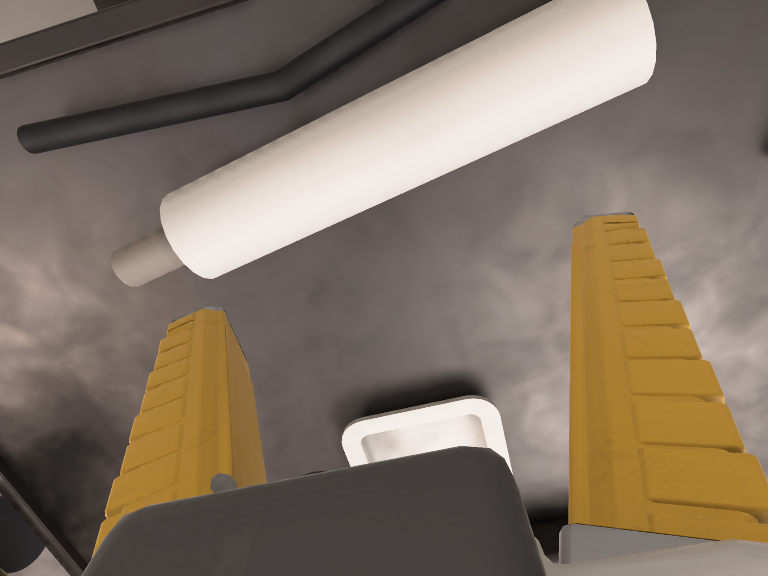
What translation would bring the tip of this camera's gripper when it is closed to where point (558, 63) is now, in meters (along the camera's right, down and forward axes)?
(0.075, -0.107, 0.048)

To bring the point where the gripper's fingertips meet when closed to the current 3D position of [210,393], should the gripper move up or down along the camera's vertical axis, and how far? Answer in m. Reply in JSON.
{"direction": "down", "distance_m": 0.022}

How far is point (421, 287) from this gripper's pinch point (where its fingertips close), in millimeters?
161

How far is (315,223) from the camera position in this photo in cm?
26.0

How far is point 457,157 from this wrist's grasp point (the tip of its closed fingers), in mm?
107

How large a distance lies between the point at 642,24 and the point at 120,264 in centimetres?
30.0

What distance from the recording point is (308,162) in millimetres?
241

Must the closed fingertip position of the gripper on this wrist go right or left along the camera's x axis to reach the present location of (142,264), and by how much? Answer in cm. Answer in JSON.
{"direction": "left", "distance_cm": 14.9}

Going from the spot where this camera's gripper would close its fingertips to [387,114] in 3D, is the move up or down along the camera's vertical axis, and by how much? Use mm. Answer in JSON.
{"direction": "up", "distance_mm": 89}

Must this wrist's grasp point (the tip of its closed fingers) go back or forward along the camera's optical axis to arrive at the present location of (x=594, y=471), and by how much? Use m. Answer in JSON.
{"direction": "back", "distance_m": 0.101}

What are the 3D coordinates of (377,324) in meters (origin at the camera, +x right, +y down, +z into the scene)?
(-0.005, 0.027, 0.342)

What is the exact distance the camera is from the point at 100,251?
320mm

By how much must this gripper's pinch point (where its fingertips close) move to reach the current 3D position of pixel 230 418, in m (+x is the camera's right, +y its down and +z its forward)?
(-0.040, 0.026, -0.064)

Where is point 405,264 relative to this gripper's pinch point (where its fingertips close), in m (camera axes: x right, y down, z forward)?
(0.009, -0.019, 0.152)

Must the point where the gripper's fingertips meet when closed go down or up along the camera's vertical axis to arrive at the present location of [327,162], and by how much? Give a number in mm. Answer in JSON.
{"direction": "up", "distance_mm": 67}

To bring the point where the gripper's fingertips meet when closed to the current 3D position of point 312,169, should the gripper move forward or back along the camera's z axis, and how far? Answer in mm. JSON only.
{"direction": "forward", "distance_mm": 72}

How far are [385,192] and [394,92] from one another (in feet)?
0.163

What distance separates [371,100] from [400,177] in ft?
0.135

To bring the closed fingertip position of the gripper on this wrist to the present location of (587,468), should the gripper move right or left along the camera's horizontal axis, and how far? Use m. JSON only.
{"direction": "right", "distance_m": 0.025}

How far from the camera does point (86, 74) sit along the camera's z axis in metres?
0.273
